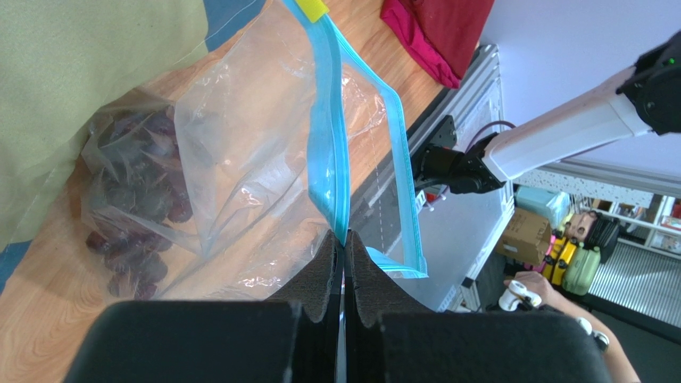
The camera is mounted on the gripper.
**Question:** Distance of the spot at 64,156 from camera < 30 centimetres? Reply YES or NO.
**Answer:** YES.

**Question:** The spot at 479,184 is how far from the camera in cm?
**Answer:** 52.8 centimetres.

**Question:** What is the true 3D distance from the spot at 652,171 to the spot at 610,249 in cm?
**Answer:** 362.0 centimetres.

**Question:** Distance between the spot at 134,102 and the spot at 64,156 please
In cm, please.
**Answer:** 7.4 centimetres.

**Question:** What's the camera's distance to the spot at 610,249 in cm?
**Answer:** 356.4 centimetres.

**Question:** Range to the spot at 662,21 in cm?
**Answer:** 52.2 centimetres.

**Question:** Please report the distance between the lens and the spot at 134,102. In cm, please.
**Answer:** 26.8 centimetres.

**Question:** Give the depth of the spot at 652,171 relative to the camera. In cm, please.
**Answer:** 70.4 centimetres.

